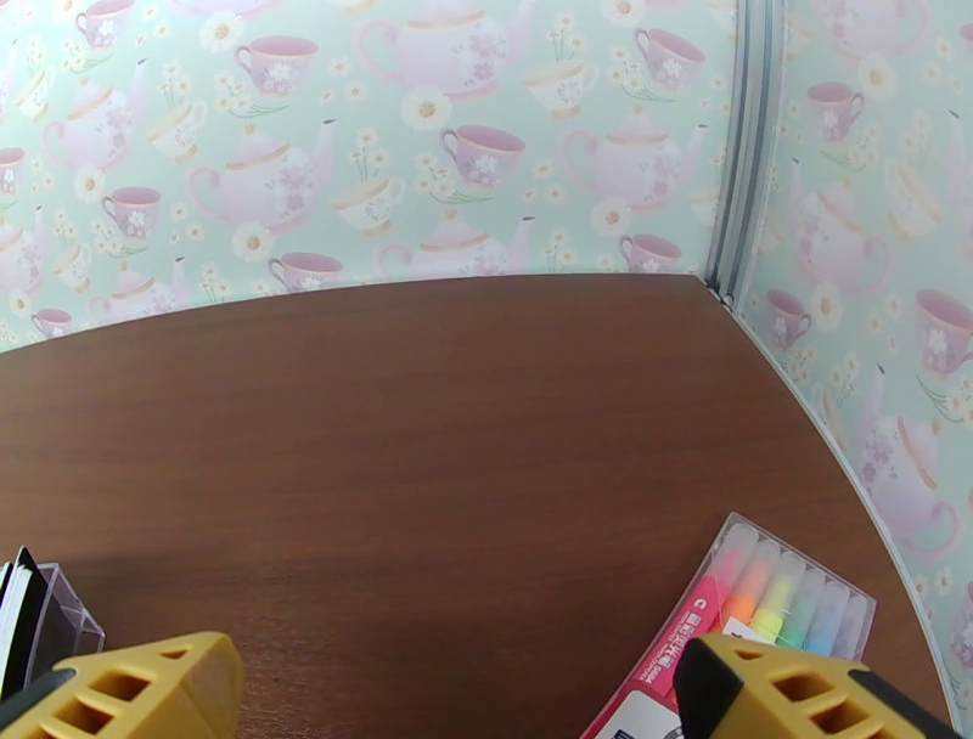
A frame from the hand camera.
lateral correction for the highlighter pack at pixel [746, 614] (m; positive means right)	0.107
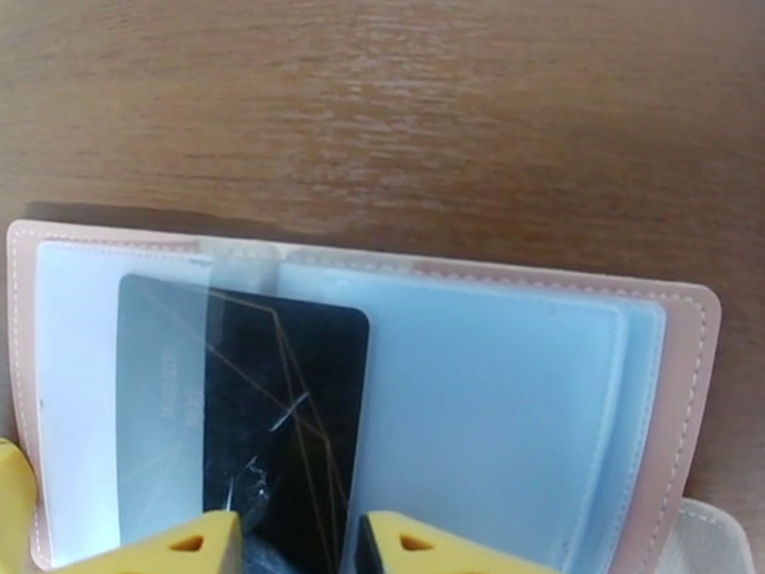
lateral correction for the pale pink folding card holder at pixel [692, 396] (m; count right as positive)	0.067
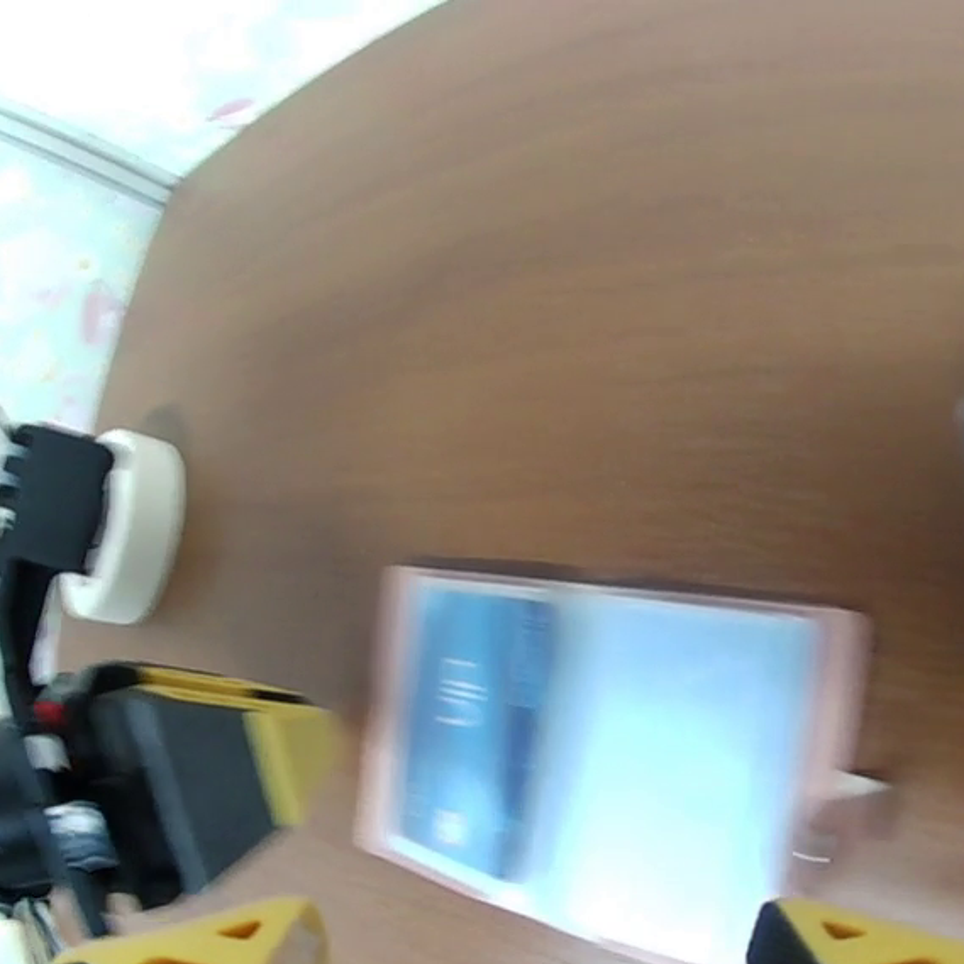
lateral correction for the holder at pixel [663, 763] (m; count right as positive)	0.024
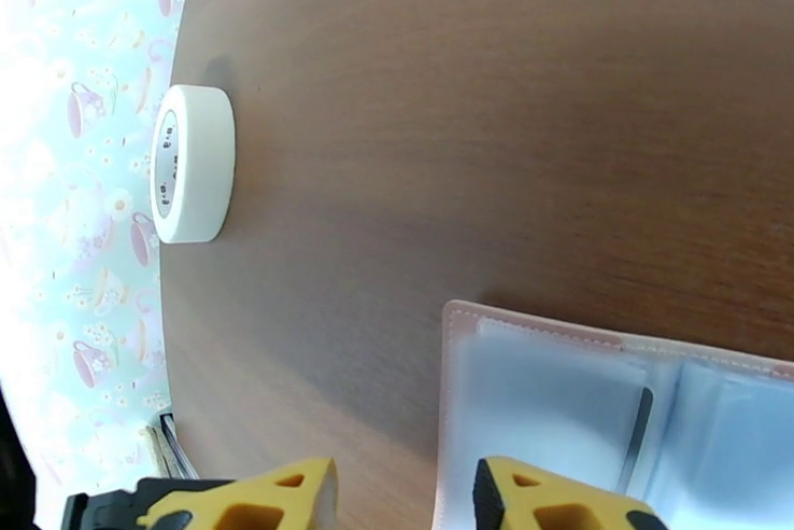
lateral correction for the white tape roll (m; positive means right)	-0.145
